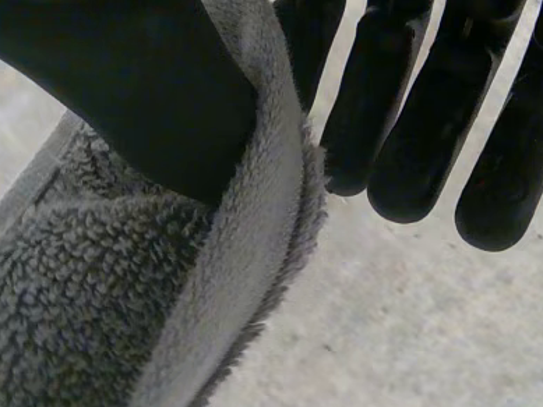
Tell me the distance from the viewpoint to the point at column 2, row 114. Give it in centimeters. 82.1 centimeters
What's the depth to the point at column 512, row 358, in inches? 21.5 inches
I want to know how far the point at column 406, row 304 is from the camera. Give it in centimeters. 59.2 centimeters
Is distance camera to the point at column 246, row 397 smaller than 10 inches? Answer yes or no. no
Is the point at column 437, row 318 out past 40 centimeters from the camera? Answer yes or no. yes
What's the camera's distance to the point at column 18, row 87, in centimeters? 82.0 centimeters
